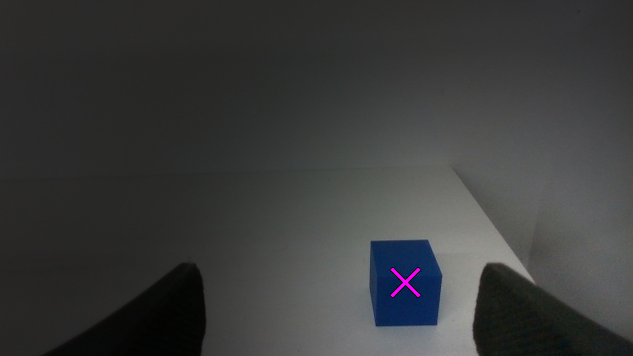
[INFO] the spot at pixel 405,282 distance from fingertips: 9.2 inches
